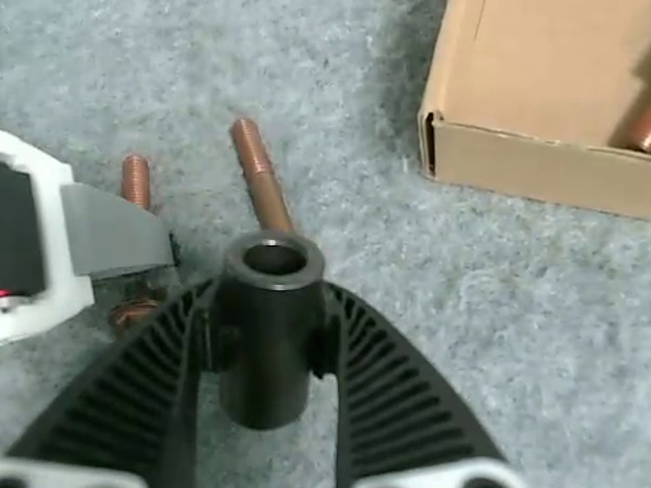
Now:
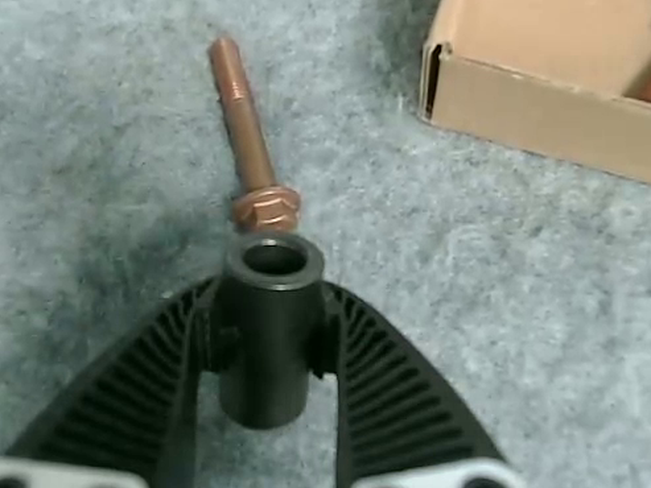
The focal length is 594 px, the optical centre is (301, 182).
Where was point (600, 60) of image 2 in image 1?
[586, 108]
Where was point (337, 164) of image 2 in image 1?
[353, 223]
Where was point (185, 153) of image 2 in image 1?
[217, 224]
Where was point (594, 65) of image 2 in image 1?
[581, 113]
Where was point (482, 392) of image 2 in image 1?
[504, 427]
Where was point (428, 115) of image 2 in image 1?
[432, 173]
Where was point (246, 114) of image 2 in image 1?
[268, 185]
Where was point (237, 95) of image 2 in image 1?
[258, 169]
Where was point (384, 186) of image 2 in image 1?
[398, 241]
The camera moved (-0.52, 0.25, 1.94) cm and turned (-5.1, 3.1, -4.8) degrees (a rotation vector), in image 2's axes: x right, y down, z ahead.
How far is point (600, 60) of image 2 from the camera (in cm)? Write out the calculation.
In image 1: (586, 108)
Lens distortion: small
Without the rotation = (586, 108) rotated by (5.1, -3.1, 4.8) degrees = (558, 79)
Shift in x = 558 − 600 = -42 px
Pixels from centre = 558 − 301 = 257 px
Depth = (focal length × move right − pixels from centre × move ahead) ÷ shift = (594 × (-0.52) − 257 × 1.94) ÷ (-42) = (-308.88 − 498.58) ÷ (-42) = -807.46 ÷ (-42) = 19.2 cm
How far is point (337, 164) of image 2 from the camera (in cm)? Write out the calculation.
In image 1: (353, 223)
Lens distortion: small
Without the rotation = (353, 223) rotated by (5.1, -3.1, 4.8) degrees = (319, 173)
Shift in x = 319 − 337 = -18 px
Pixels from centre = 319 − 301 = 18 px
Depth = (focal length × move right − pixels from centre × move ahead) ÷ shift = (594 × (-0.52) − 18 × 1.94) ÷ (-18) = (-308.88 − 34.92) ÷ (-18) = -343.8 ÷ (-18) = 19.1 cm
